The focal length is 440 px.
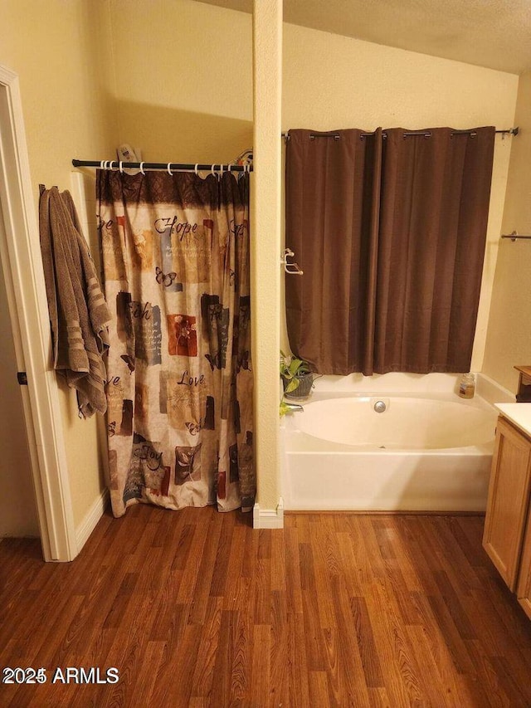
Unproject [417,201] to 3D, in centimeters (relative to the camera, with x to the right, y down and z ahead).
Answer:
(93, -93, 271)

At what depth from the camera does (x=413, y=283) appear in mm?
2814

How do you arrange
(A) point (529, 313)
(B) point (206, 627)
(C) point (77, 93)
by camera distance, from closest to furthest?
(B) point (206, 627), (C) point (77, 93), (A) point (529, 313)

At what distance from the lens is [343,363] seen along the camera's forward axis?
292 centimetres

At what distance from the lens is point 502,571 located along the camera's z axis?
5.87 feet

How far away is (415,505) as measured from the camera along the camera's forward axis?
2.43m

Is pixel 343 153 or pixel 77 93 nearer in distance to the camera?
pixel 77 93

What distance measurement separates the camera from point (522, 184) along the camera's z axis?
8.52ft

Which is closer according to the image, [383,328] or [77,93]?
[77,93]

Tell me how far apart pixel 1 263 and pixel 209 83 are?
1.63 metres

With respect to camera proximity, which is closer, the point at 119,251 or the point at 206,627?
the point at 206,627

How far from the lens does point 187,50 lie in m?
2.59

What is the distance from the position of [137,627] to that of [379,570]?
1.07m

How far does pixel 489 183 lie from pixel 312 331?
1370 millimetres

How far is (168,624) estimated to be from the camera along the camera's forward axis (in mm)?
1748

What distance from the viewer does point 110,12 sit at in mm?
2545

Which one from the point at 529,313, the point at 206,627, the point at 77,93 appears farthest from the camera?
the point at 529,313

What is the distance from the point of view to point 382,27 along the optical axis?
2.38m

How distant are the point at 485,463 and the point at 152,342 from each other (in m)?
1.88

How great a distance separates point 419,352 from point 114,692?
237 cm

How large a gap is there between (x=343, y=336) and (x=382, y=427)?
70cm

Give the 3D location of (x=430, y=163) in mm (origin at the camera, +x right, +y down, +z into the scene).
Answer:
(980, -1136, 2639)

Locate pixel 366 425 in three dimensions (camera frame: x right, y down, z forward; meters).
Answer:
(0.69, 0.49, 3.02)
